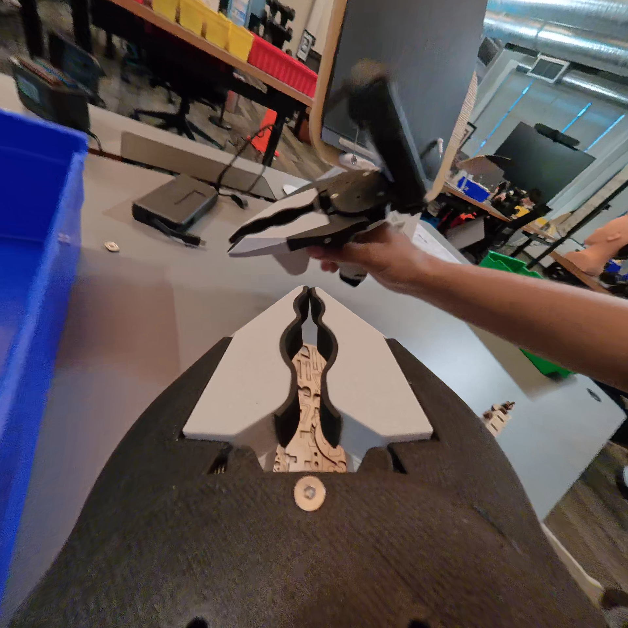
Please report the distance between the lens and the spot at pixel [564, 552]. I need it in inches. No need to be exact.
The depth is 14 inches.

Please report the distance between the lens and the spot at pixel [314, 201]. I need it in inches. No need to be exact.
The depth is 10 inches.

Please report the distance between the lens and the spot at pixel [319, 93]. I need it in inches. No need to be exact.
The depth is 15 inches.

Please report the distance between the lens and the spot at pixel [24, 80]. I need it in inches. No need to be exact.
The depth is 13 inches.

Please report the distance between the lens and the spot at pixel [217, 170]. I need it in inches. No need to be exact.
The depth is 20 inches.

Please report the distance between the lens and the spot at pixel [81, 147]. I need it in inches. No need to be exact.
The depth is 8 inches.

